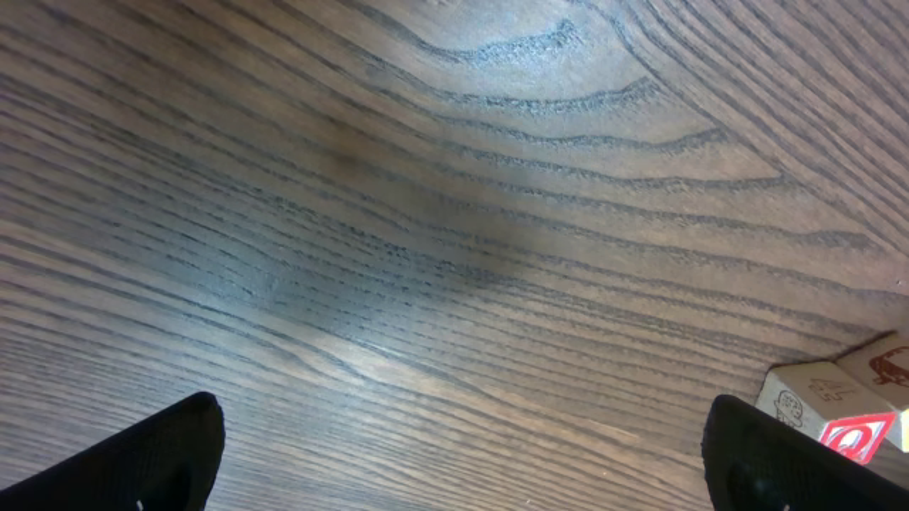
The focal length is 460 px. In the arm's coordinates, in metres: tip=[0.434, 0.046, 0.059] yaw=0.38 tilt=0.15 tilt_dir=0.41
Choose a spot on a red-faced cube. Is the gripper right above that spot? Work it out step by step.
Red-faced cube: at (813, 396)
Spot straight below the gripper: (424, 271)
Gap right in the picture ~ 0.152 m
Gap up in the picture ~ -0.058 m
Picture right, in the arm's axes = (cos(yaw), sin(yaw)) = (cos(0.38), sin(0.38)) = (0.929, 0.371)
Picture up, in the arm's axes = (-sin(yaw), cos(yaw)) = (-0.371, 0.929)
Move = gap right * picture right + gap up * picture up = 0.152 * (0.929, 0.371) + (-0.058) * (-0.371, 0.929) = (0.163, 0.003) m
Target = tip + move = (0.434, 0.046) + (0.163, 0.003) = (0.597, 0.049) m
Length of the move = sqrt(0.163**2 + 0.003**2) = 0.163 m
Lined up (within 0.02 m)? 0.163 >= 0.02, so no
